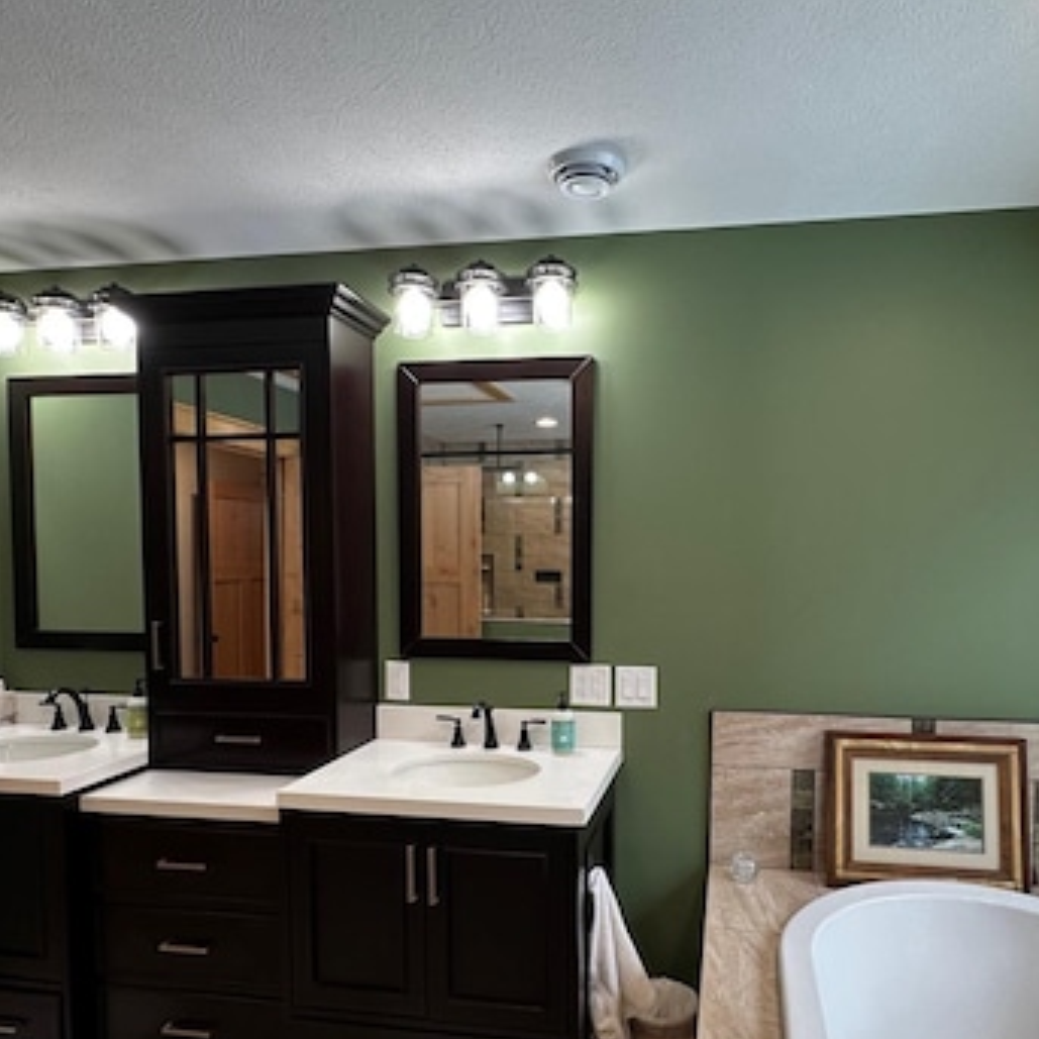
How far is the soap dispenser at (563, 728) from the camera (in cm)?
226.6
